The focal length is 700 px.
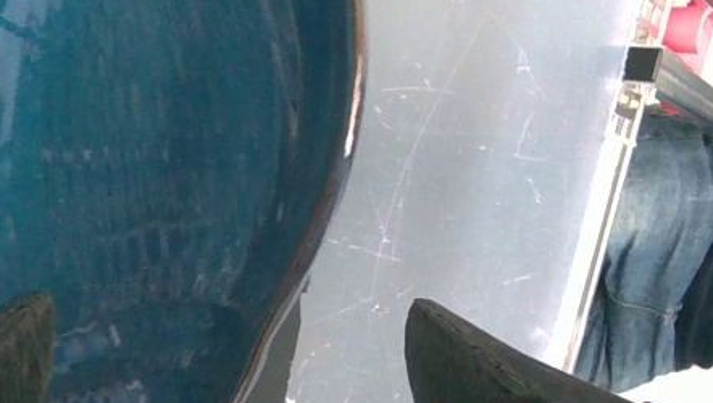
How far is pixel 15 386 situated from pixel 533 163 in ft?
1.640

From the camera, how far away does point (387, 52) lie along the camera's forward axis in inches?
15.48

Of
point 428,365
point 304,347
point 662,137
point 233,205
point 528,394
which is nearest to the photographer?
point 528,394

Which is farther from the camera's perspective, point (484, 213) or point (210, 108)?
point (484, 213)

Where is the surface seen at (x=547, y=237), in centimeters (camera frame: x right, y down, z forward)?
(15.9, 3.2, 62.8)

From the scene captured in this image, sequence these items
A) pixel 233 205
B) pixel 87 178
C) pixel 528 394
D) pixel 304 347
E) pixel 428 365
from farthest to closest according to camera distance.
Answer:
pixel 304 347 → pixel 87 178 → pixel 233 205 → pixel 428 365 → pixel 528 394

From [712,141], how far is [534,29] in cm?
61.3

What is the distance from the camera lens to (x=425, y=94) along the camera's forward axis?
43.2 cm

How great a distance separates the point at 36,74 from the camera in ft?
0.618

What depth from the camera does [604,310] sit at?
3.534 ft

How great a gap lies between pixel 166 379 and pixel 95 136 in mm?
68

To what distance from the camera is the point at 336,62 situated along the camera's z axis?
14.2 cm

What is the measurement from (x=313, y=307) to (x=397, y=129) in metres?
0.114

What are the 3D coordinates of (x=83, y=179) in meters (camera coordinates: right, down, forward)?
(-0.074, -0.006, 0.181)

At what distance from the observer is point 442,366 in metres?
0.126

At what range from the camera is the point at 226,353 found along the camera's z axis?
0.152 metres

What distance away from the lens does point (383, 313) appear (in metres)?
0.448

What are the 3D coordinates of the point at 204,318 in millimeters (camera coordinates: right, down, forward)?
(-36, 27, 158)

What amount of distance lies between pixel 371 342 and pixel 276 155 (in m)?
0.310

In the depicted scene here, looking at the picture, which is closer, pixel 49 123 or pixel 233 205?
pixel 233 205

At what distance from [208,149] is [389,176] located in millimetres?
263

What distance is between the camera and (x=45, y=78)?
18.7 cm

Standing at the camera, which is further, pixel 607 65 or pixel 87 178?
pixel 607 65
